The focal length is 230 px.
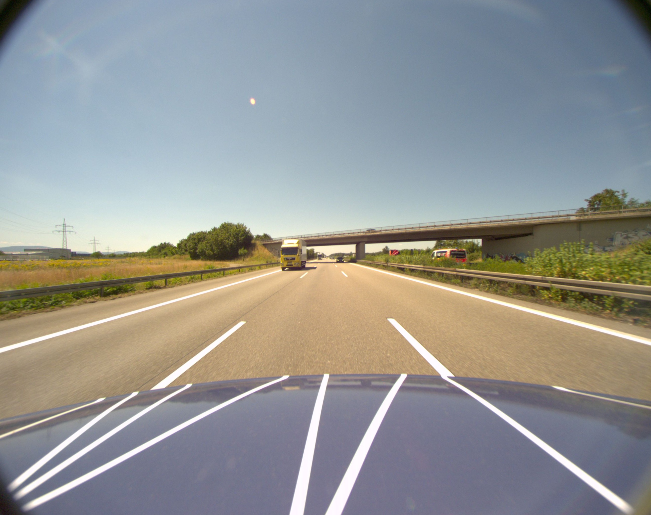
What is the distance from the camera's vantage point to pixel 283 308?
24.6 feet

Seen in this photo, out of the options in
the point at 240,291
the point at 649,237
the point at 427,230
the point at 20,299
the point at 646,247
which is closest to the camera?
the point at 20,299

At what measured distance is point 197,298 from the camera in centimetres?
1010

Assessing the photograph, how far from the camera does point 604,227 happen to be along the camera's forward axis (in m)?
27.2

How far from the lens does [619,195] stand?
34.7 meters

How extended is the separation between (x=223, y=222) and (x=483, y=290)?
76895 mm

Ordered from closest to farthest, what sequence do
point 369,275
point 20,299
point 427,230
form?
point 20,299
point 369,275
point 427,230

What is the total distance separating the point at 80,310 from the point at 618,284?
51.9 ft

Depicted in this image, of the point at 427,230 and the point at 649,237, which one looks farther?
the point at 427,230

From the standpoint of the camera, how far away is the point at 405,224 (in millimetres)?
42596

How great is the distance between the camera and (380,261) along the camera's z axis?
28988 mm

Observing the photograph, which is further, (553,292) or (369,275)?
(369,275)

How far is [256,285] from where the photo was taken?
559 inches

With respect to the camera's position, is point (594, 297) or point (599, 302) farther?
point (599, 302)

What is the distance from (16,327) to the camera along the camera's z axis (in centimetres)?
626

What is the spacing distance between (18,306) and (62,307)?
1226mm

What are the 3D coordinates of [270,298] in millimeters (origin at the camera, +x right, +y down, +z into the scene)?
(-2297, 1558, 9253)

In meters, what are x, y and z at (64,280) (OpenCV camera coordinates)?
(-17.34, 1.33, 15.11)

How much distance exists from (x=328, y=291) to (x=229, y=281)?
32.2 feet

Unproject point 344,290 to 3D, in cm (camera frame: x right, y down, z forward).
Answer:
(84, 147, 1104)

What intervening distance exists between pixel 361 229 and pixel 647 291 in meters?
44.8

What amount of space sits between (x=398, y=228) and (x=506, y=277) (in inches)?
1446

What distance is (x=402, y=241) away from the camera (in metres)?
51.2
